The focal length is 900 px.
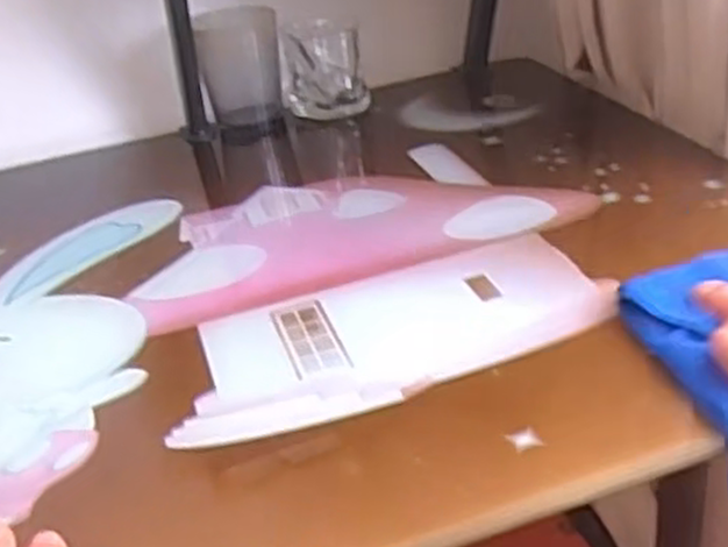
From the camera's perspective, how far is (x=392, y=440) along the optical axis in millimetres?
401

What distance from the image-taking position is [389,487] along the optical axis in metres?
0.381

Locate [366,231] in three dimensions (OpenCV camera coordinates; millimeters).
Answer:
(2, -28, 583)

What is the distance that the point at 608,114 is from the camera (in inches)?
28.49

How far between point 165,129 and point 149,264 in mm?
254

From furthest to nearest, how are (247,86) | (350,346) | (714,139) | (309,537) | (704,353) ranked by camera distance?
(247,86), (714,139), (350,346), (704,353), (309,537)

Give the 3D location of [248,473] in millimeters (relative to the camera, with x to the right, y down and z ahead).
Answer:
(-51, 88, 398)

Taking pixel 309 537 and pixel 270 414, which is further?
pixel 270 414

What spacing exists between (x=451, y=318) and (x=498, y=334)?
1.12 inches

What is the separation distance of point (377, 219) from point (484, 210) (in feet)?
0.232

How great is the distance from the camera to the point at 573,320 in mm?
465

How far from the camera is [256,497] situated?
1.262ft

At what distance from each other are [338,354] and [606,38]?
346 millimetres

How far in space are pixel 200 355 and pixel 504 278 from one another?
0.570ft

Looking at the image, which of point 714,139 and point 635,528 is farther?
point 635,528

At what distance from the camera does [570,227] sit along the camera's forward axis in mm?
547

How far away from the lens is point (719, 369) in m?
0.392

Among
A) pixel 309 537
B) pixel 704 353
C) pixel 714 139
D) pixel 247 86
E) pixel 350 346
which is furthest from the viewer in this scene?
pixel 247 86

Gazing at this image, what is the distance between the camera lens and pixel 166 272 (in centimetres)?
56.9

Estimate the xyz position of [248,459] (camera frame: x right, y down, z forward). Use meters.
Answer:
(-0.052, 0.084, 0.406)

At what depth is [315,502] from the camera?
377 mm

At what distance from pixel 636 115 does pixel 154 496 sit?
19.16 inches

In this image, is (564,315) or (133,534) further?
(564,315)
